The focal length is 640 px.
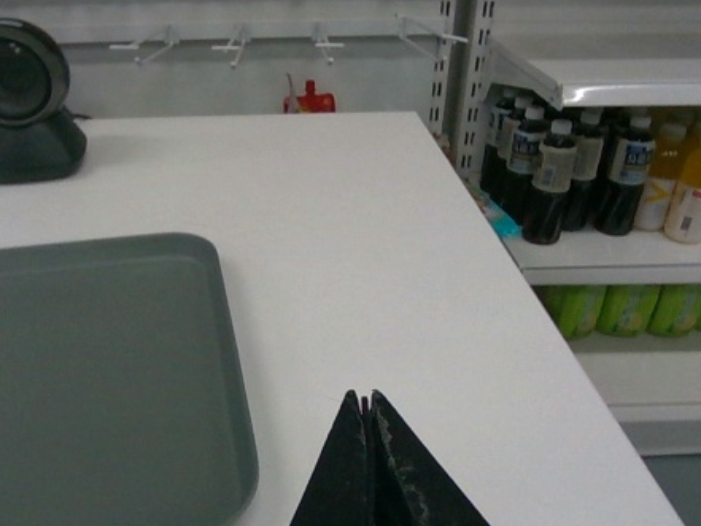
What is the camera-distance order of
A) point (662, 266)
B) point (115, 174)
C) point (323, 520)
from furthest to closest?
point (662, 266)
point (115, 174)
point (323, 520)

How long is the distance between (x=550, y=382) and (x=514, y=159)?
846 mm

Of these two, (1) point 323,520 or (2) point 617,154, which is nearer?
(1) point 323,520

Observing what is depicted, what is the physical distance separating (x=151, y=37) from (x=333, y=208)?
774 mm

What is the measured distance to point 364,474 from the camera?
3.14 inches

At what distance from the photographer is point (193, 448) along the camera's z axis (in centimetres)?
30.2

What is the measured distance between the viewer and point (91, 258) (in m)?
0.434

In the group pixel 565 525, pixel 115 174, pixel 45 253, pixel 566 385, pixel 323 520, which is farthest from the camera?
pixel 115 174

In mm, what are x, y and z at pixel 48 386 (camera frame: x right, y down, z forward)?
(-165, 68, 334)

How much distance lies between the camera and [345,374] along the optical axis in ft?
1.179

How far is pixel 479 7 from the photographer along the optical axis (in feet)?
3.914

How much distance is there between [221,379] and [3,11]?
1.042m

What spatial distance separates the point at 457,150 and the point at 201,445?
1114 millimetres

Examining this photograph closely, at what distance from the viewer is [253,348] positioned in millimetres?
375

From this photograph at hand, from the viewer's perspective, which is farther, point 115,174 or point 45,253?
point 115,174

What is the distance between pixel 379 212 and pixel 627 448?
0.277m

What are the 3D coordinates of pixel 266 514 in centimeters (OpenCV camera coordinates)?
(-3.7, 11.0, 27.5)

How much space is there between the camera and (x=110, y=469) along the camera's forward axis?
0.289 m

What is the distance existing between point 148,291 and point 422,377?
0.186 meters

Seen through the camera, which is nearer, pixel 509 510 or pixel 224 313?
pixel 509 510

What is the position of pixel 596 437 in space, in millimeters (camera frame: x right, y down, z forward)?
(124, 89, 330)

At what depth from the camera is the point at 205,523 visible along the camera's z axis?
0.877 feet

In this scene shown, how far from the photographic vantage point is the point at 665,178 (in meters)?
1.140
